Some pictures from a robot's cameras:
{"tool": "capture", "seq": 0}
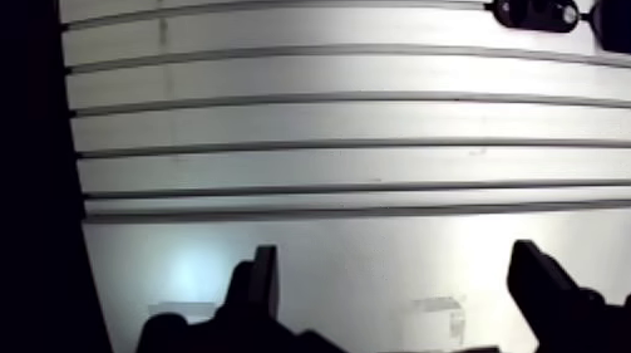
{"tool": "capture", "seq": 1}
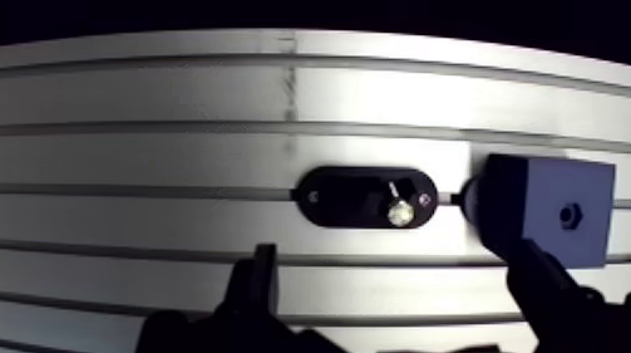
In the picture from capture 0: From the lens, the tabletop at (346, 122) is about 0.506 m away.
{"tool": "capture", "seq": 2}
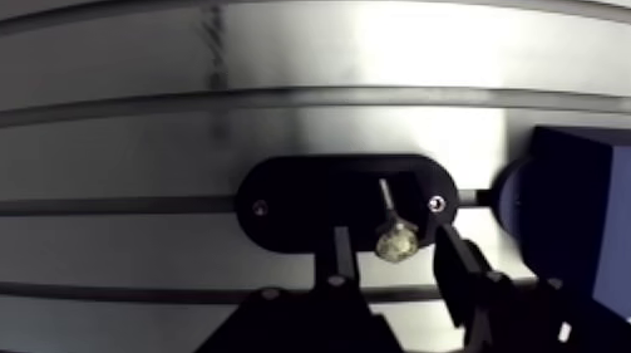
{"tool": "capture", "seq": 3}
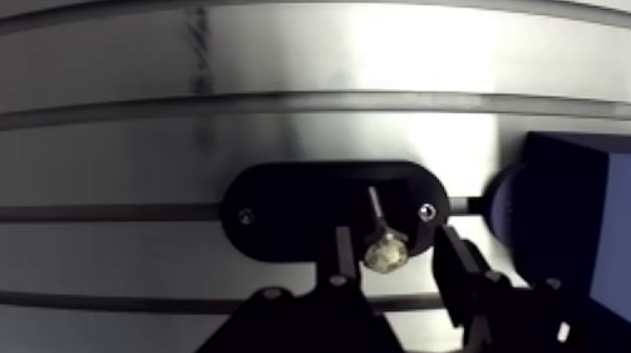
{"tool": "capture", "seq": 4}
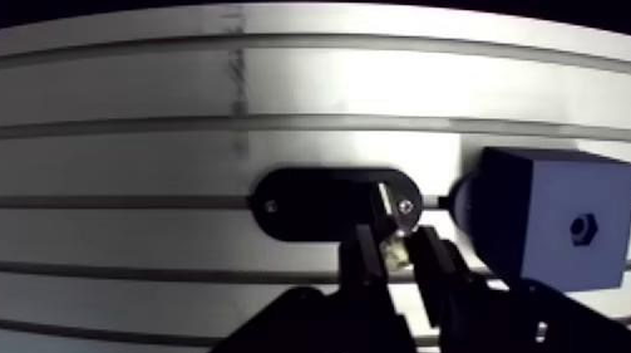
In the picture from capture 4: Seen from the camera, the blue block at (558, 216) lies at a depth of 0.232 m.
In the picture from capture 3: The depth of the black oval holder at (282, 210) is 0.211 m.
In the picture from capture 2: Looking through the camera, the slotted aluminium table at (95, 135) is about 0.222 m away.
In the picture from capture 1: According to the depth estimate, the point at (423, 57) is 0.351 m from the camera.
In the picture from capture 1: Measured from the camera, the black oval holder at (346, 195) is 0.348 m away.
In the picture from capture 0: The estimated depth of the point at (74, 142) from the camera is 0.513 m.
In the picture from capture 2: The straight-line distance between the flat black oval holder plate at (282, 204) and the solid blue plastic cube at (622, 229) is 0.147 m.
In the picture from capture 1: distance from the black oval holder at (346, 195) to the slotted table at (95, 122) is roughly 0.205 m
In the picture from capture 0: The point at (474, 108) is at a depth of 0.502 m.
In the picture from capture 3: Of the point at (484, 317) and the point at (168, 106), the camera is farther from the point at (168, 106).
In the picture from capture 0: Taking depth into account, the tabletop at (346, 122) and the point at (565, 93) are 0.257 m apart.
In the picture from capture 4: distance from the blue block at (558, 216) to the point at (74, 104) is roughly 0.299 m
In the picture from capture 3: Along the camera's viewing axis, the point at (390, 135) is 0.218 m out.
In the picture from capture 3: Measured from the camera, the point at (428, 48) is 0.210 m away.
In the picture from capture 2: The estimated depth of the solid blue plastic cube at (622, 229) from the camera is 0.160 m.
